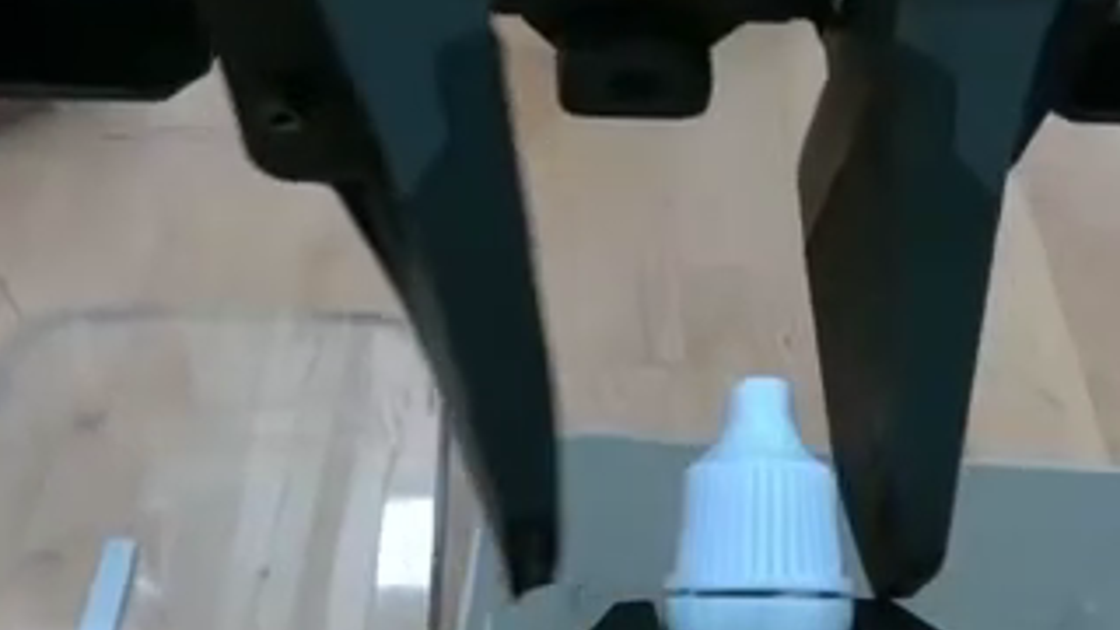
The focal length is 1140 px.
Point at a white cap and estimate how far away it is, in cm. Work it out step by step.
Location: (761, 586)
Opposite edges: (683, 510), (833, 520)
Size in the image = sqrt((833 - 683)^2 + (520 - 510)^2) = 150 px
Physical size ≈ 1.4 cm
Depth = focal length * physical size / size in the image = 1140 * 1.4 / 150 = 10.6 cm
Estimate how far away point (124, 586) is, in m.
0.331
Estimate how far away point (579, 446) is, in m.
0.272
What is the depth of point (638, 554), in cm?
30.7
